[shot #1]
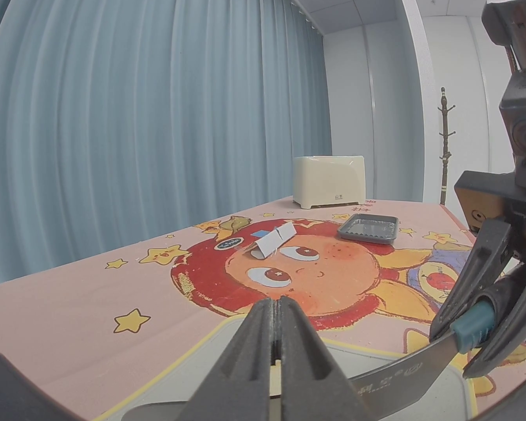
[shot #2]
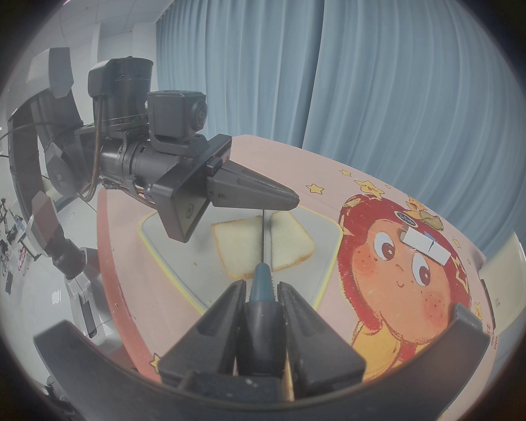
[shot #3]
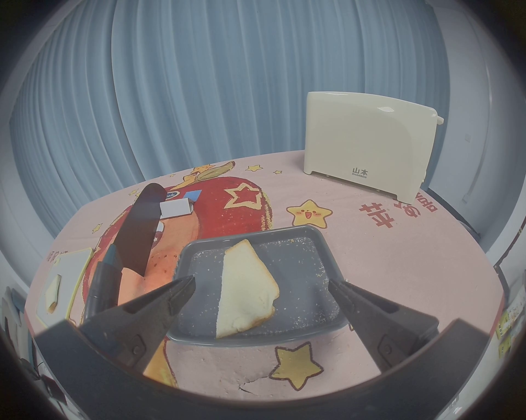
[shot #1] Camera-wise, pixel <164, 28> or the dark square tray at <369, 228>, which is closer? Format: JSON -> {"answer": "dark square tray at <369, 228>"}
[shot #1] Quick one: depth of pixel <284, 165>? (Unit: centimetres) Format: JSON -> {"answer_cm": 172.6}
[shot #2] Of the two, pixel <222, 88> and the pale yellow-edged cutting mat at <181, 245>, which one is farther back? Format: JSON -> {"answer": "pixel <222, 88>"}
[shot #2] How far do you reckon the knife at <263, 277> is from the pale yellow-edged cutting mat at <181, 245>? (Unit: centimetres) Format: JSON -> {"answer_cm": 12.8}
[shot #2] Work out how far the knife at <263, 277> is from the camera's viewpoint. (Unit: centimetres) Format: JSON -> {"answer_cm": 8.0}
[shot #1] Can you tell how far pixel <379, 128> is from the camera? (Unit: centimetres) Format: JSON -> {"answer_cm": 220.4}
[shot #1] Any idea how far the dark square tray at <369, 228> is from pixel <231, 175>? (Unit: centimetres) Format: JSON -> {"answer_cm": 100.2}
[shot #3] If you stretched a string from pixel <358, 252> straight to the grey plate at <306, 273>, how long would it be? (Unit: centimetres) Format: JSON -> {"answer_cm": 6.7}
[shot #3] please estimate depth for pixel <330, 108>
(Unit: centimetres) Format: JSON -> {"answer_cm": 18.6}
